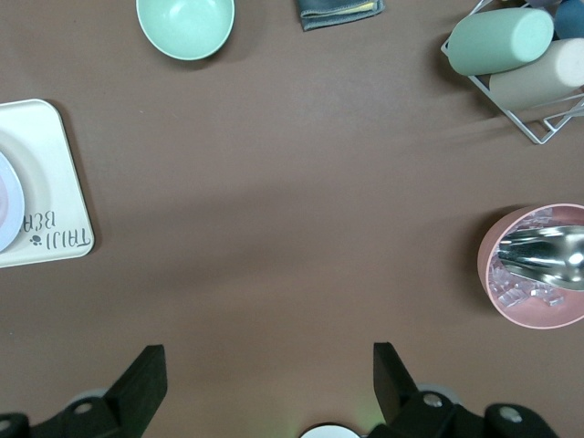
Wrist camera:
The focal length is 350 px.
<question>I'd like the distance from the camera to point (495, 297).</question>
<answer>From the viewpoint of this photo, point (495, 297) is 55.7 centimetres away.</answer>
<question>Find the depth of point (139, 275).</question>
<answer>Point (139, 275) lies at roughly 62.7 centimetres from the camera.</answer>
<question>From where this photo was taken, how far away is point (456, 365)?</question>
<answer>Point (456, 365) sits 64.6 centimetres from the camera.</answer>
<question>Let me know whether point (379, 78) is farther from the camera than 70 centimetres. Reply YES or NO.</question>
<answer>NO</answer>
